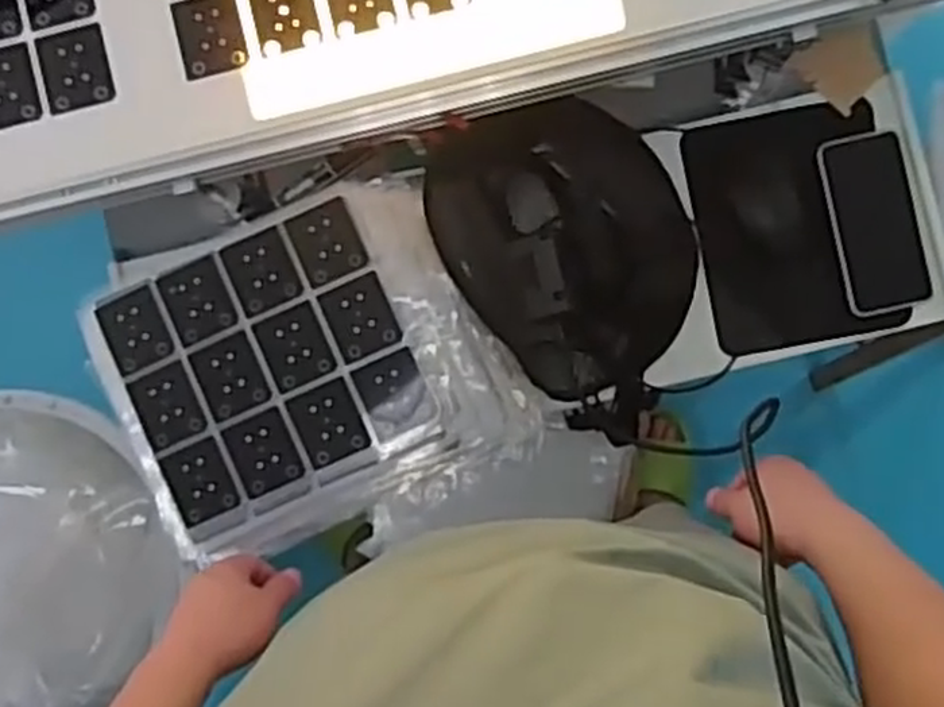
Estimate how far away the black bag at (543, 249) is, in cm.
86.2
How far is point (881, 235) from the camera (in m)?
0.887
